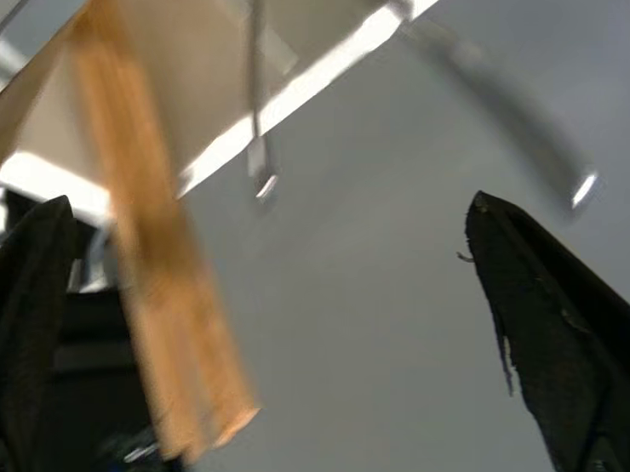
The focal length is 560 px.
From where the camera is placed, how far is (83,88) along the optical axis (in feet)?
0.56

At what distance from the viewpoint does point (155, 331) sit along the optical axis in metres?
0.15

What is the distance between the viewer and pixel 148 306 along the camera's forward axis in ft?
0.49

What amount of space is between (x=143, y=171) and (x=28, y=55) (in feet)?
0.16

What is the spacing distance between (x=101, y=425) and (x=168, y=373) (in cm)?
23.9

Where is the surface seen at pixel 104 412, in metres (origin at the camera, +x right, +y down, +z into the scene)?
(-0.143, 0.120, 0.354)

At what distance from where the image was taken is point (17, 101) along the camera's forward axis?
124mm

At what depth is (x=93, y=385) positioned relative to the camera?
0.37 m

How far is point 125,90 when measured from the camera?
0.550ft

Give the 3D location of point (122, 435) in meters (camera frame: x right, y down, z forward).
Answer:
(-0.126, 0.131, 0.344)

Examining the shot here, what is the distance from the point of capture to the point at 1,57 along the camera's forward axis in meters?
0.12

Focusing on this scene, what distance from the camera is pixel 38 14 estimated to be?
0.377ft

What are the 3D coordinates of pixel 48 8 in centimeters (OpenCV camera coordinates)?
(-5.9, -5.0, 11.5)

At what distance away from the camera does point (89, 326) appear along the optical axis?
44.0 centimetres
